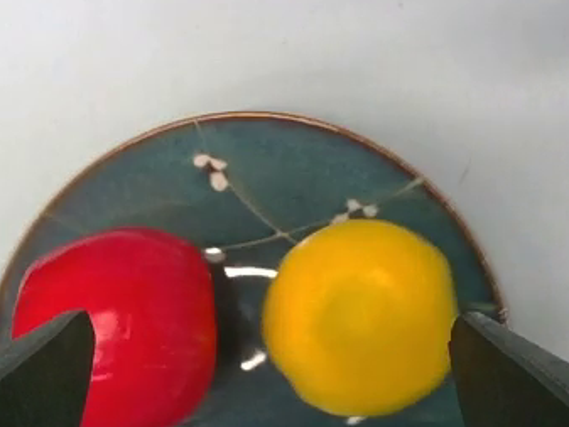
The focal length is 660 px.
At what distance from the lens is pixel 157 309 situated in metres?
0.224

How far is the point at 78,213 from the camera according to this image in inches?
11.35

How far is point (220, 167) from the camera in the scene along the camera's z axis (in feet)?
0.972

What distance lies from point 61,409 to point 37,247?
0.546 feet

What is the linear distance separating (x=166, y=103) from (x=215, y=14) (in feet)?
0.168

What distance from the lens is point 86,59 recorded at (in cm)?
33.2

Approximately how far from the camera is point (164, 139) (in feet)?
0.954

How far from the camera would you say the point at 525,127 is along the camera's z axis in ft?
1.035

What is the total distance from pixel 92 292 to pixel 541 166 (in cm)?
20.7

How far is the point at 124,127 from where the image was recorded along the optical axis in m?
0.323

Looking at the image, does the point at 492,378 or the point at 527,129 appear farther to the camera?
the point at 527,129

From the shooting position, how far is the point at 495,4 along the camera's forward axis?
1.082 ft

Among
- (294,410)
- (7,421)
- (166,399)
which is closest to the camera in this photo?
(7,421)

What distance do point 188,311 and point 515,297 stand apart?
152 millimetres

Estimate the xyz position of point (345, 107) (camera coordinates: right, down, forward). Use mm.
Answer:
(28, -51, 321)

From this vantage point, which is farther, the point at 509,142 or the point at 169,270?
the point at 509,142

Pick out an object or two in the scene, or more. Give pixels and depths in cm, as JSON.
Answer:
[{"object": "white blossom sprig", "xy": [218, 169], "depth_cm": 29.6}]

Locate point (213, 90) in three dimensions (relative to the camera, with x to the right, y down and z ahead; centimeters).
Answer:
(-3.5, -6.0, 32.5)
